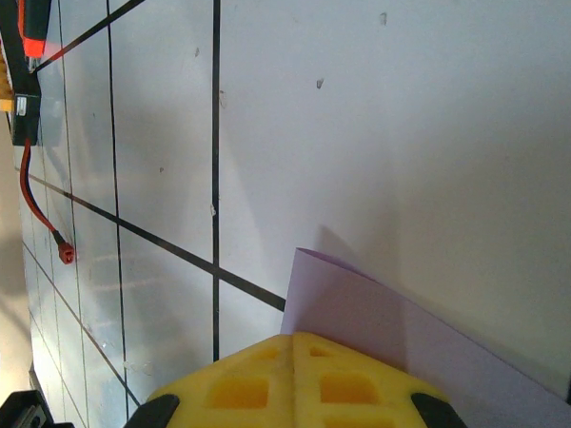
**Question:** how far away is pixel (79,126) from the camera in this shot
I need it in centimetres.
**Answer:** 24.1 cm or so.

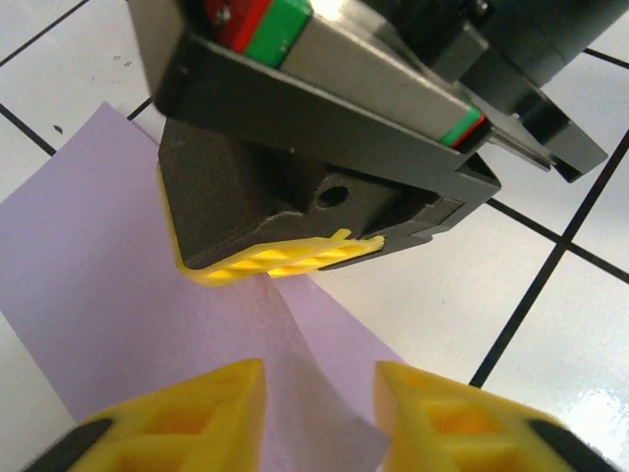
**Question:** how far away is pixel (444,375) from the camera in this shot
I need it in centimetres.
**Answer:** 13.6 cm or so.

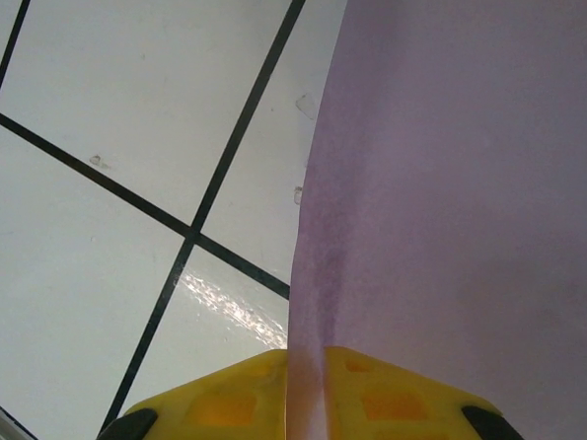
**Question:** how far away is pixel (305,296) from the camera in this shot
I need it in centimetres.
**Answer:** 11.2 cm or so.

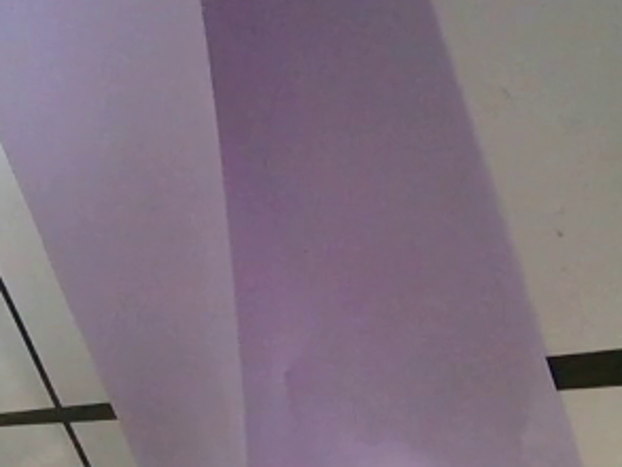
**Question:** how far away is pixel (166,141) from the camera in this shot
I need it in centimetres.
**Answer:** 12.3 cm or so.

